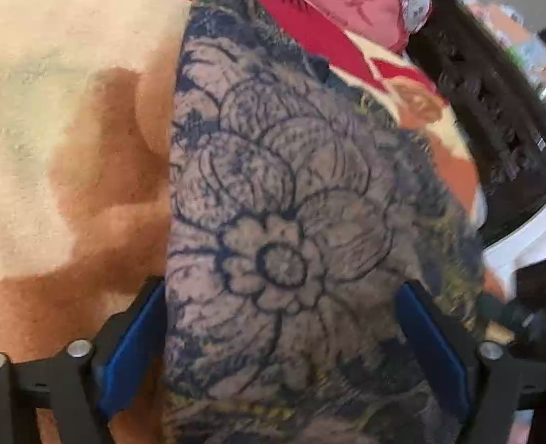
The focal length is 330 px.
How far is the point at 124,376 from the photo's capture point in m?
0.072

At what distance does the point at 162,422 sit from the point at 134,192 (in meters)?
0.076

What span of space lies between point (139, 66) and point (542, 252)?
0.744 m

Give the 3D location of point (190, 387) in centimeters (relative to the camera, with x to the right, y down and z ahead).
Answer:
(-2.4, 4.8, 8.3)

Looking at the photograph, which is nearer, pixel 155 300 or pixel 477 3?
pixel 155 300

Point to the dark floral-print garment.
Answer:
[292, 256]

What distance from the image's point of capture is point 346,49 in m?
0.268

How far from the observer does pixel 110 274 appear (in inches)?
3.73

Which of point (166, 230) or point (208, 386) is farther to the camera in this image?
point (166, 230)

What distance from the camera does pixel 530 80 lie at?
29.49 inches

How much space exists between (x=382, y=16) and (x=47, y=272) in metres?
0.817

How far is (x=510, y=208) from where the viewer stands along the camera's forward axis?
805 mm

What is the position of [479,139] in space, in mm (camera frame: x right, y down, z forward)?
(676, -258, 889)

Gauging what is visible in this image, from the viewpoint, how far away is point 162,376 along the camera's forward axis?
0.094 meters

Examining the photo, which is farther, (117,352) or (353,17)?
(353,17)

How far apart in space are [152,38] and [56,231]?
8.2 centimetres

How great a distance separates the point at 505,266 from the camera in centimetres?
57.5

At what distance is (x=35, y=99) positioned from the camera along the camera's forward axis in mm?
81
